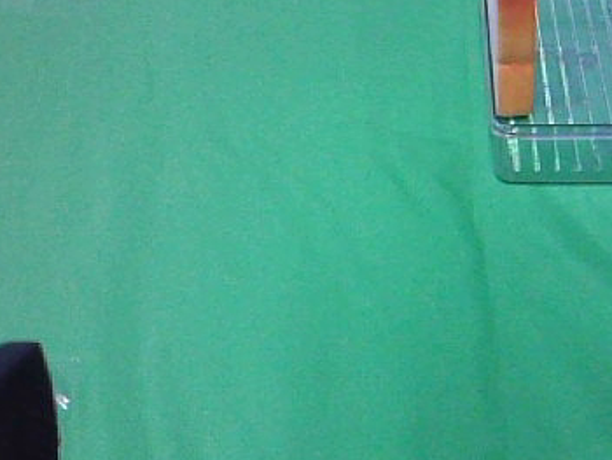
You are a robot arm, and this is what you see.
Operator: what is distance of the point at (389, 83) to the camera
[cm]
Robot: 50.3 centimetres.
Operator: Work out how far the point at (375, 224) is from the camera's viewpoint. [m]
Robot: 0.443 metres.
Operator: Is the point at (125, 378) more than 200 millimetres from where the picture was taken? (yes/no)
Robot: Yes.
